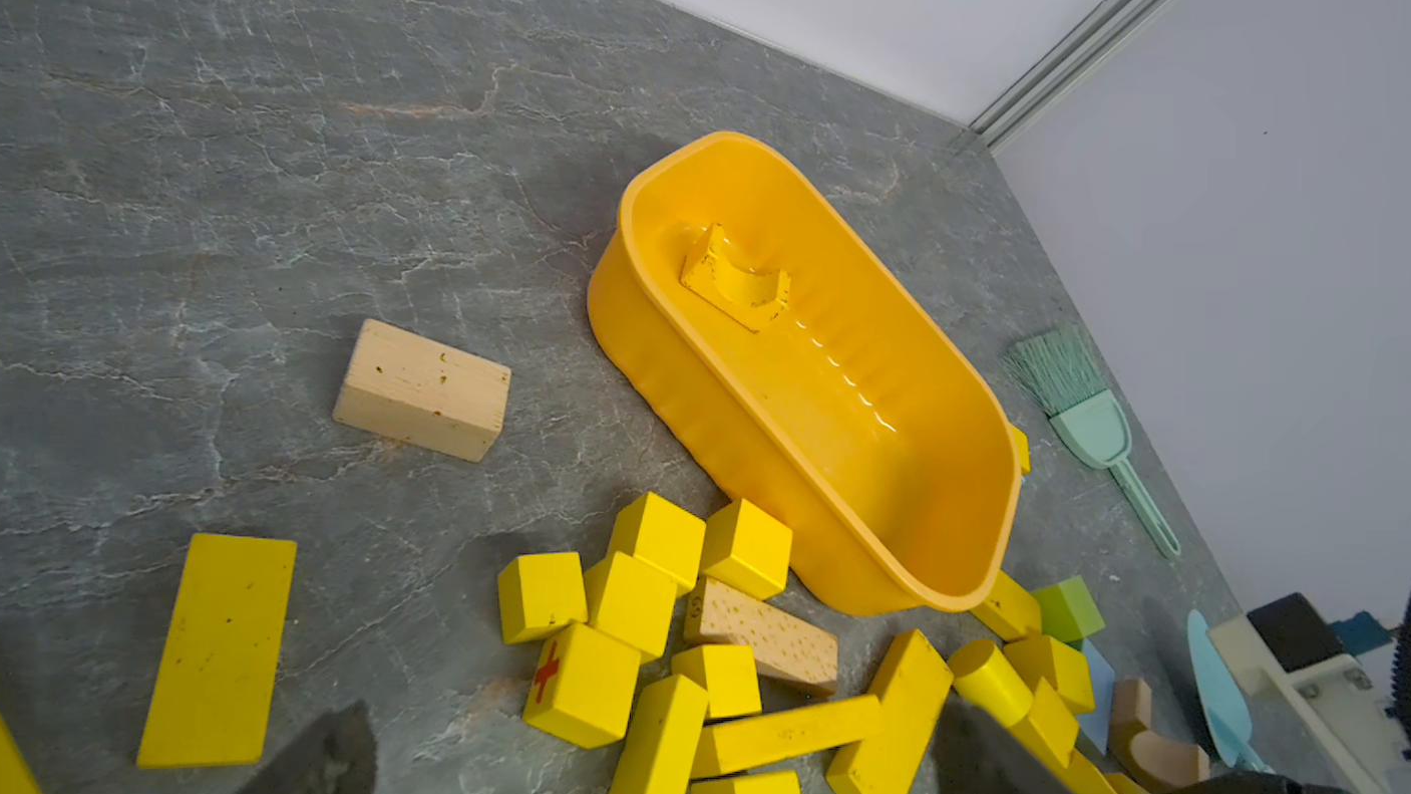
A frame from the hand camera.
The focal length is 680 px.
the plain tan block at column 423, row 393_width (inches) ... 1.5
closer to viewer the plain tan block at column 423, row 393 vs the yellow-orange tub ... plain tan block
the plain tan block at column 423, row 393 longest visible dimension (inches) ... 2.3
